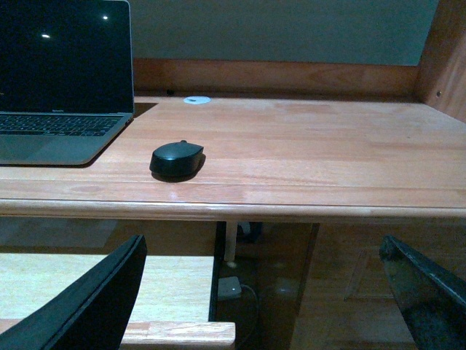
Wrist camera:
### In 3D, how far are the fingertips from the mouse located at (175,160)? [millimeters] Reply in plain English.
Distance is 264 millimeters.

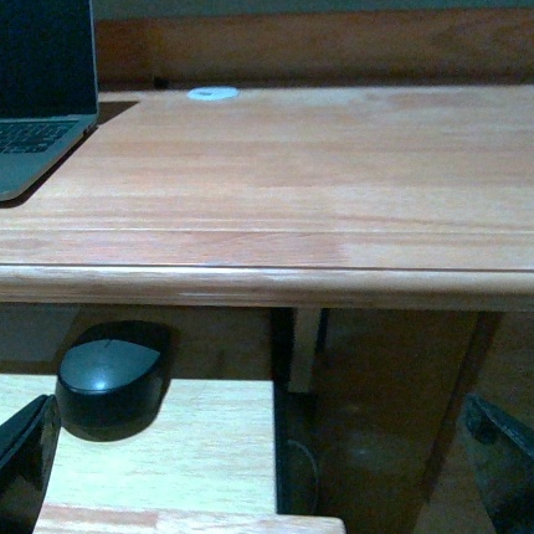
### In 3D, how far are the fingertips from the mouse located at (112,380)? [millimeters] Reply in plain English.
Distance is 174 millimeters.

